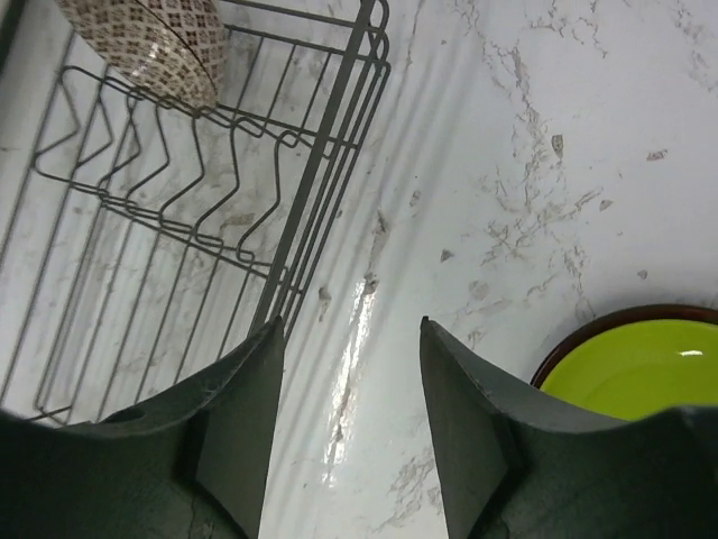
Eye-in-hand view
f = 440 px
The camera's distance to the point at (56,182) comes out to 42.6 centimetres.
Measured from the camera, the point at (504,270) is 28.8 centimetres away.
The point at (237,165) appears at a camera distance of 35.8 centimetres.
